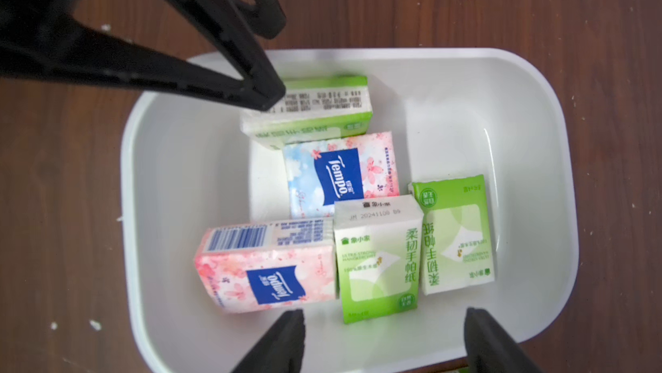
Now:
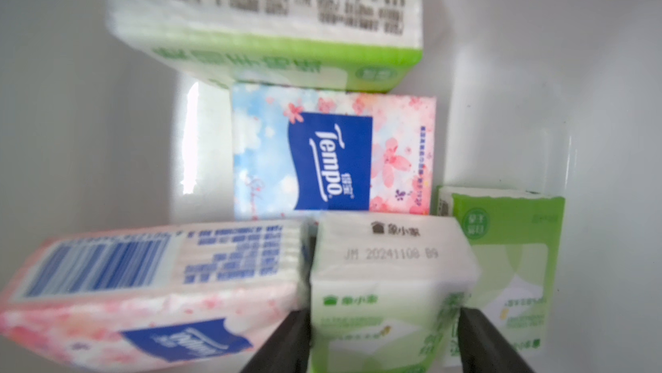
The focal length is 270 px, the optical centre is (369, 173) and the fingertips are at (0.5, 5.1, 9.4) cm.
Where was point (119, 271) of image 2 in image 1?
[246, 240]
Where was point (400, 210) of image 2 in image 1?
[381, 195]
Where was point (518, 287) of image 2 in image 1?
[464, 234]
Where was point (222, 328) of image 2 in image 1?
[293, 274]
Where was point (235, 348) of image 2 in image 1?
[296, 294]
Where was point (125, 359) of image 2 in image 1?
[240, 295]
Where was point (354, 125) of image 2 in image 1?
[348, 154]
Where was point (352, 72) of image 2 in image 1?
[342, 127]
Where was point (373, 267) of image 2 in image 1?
[365, 221]
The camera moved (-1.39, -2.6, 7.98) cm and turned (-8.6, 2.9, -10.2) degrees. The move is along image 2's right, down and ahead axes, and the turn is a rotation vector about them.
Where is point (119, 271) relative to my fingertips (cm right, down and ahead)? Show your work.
Same point in image 1: (246, 240)
Lens distortion: small
Without the rotation = (246, 240) rotated by (8.6, -2.9, 10.2) degrees = (225, 176)
Shift in x = 225 - 119 = 106 px
Pixels from centre = 225 - 369 = -144 px
Depth = (focal length * move right - pixels from centre * move ahead) / shift = (270 * (-1.39) - (-144) * 7.98) / 106 = (-375.3 - (-1149.12)) / 106 = 773.82 / 106 = 7.3 cm
Right of the camera: about -6.8 cm
Down from the camera: about 2.5 cm
Offset = (right, down, depth) - fingertips = (-6.8, 2.5, 7.3) - (0.5, 5.1, 9.4) = (-7.3, -2.6, -2.1) cm
Between the fingers? no
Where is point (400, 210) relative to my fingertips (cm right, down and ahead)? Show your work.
Same point in image 1: (381, 195)
Lens distortion: small
Without the rotation = (381, 195) rotated by (8.6, -2.9, 10.2) degrees = (367, 155)
Shift in y = 155 - 210 = -55 px
Pixels from centre = 155 - 173 = -18 px
Depth = (focal length * move down - pixels from centre * move ahead) / shift = (270 * (-2.6) - (-18) * 7.98) / (-55) = (-702 - (-143.64)) / (-55) = -558.36 / (-55) = 10.2 cm
Right of the camera = (x - centre x) * depth / focal length = (400 - 369) * 10.2 / 270 = 1.2 cm
Down from the camera = (y - centre y) * depth / focal length = (210 - 173) * 10.2 / 270 = 1.4 cm
Offset = (right, down, depth) - fingertips = (1.2, 1.4, 10.2) - (0.5, 5.1, 9.4) = (0.7, -3.7, 0.8) cm
Between the fingers? no
